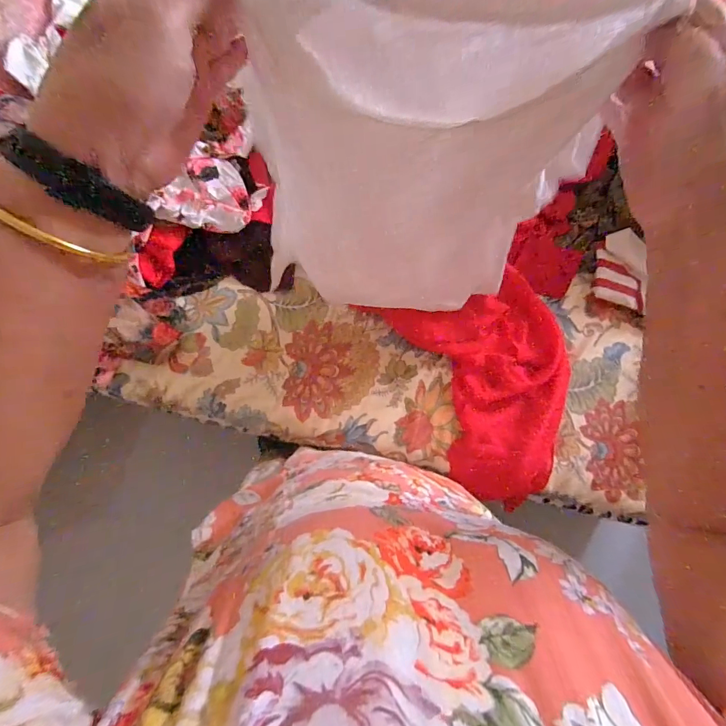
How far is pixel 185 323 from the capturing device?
27.53 inches

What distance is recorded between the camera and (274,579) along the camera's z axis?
0.704 ft

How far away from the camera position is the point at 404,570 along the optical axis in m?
0.227

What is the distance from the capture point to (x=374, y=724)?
0.526 feet

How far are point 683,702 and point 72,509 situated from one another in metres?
0.724

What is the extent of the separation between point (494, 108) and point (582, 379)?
1.980 feet

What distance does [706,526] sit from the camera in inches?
10.33

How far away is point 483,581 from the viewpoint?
0.226 meters

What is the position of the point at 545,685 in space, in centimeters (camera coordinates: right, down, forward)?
(8.1, 14.3, 17.9)

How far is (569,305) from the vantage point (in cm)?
75.8

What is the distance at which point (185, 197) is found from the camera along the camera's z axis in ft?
2.165

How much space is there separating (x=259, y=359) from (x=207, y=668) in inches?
21.77

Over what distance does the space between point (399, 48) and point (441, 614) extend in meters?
0.342

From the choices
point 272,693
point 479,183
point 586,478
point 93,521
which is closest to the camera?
point 272,693

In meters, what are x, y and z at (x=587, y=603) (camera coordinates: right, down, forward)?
(0.125, 0.133, 0.221)

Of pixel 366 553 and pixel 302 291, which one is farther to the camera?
pixel 302 291

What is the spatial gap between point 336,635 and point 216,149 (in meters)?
0.759

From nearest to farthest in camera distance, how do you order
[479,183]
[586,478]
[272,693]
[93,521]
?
[272,693], [479,183], [93,521], [586,478]

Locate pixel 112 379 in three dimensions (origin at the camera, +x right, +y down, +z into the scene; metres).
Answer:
(-0.442, 0.026, 0.680)

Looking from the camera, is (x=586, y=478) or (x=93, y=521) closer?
(x=93, y=521)

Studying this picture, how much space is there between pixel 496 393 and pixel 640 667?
0.533 meters

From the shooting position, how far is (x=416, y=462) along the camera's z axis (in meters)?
0.696

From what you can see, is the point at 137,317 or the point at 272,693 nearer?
the point at 272,693
